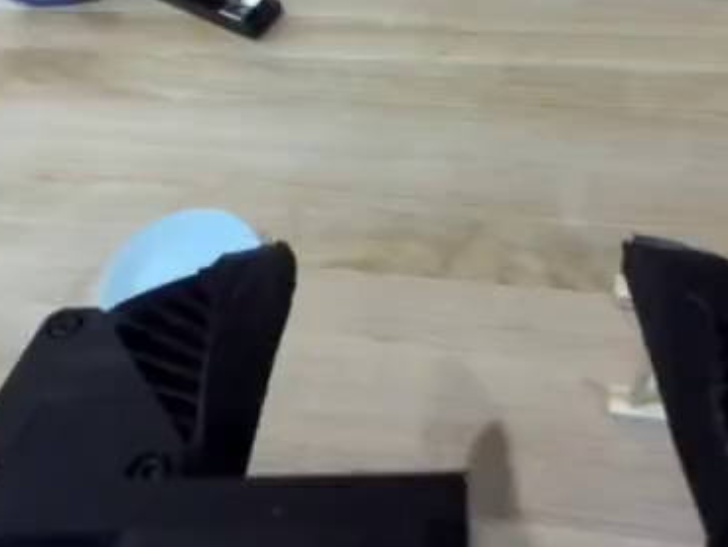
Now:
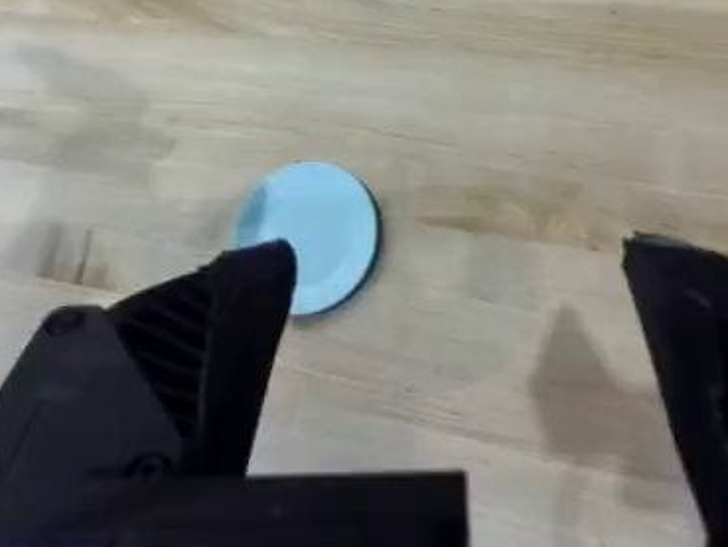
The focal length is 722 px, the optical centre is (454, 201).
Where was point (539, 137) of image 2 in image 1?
[441, 179]
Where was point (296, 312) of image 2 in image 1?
hidden
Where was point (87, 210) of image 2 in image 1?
out of view
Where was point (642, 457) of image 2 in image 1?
[565, 500]
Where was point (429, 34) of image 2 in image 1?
[329, 93]
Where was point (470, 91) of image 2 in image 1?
[370, 141]
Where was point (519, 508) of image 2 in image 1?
out of view
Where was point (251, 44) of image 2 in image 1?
[142, 106]
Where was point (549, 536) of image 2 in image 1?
out of view
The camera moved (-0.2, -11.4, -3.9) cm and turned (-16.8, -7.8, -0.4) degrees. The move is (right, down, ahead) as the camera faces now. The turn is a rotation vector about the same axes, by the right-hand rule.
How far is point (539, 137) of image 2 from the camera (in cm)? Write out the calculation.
Same point in image 1: (441, 179)
Lens distortion: small
Without the rotation = (441, 179) rotated by (16.8, 7.8, 0.4) degrees = (543, -42)
Disparity in y = -42 - 137 = -179 px
Pixels from centre = -42 - 201 = -243 px
Depth = (focal length * move down - pixels from centre * move ahead) / disparity = (722 * (-11.4) - (-243) * (-3.9)) / (-179) = (-8230.8 - 947.7) / (-179) = -9178.5 / (-179) = 51.3 cm
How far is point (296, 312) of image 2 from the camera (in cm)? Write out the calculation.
Same point in image 1: hidden, so can't triangulate
Depth by eye ≈ 51.5 cm
